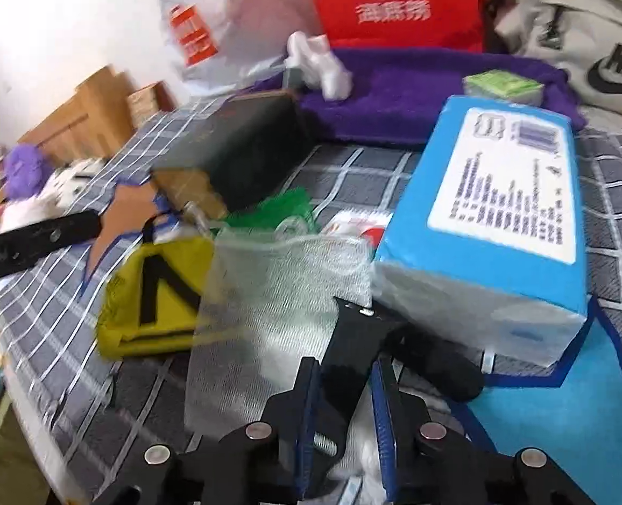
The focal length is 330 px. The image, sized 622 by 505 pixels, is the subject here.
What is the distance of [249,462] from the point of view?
6.2 cm

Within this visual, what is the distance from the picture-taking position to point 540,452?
5.4 centimetres

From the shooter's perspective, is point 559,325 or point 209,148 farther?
point 209,148

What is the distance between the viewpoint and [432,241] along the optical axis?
0.124 meters

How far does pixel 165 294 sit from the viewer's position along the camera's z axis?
16.8 cm

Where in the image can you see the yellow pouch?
(151,305)

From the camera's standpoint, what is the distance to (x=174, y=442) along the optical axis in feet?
0.494

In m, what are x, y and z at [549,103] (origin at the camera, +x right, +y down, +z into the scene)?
(0.222, -0.152, 0.235)

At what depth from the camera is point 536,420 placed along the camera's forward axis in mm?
107

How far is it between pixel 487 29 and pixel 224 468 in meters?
0.492

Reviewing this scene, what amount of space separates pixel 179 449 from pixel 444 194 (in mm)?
188

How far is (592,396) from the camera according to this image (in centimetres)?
10.3

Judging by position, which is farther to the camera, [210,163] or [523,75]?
[523,75]

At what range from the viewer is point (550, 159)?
0.444 feet

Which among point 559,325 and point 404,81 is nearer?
point 559,325

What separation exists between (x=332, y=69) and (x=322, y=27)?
0.497 feet

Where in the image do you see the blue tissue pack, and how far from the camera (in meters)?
(495, 219), 0.121 meters

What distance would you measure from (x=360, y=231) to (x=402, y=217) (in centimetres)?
5.6

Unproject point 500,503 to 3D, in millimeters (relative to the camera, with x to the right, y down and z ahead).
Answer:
(44, 60, 52)

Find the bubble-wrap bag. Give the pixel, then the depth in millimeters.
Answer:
(275,315), 147 millimeters
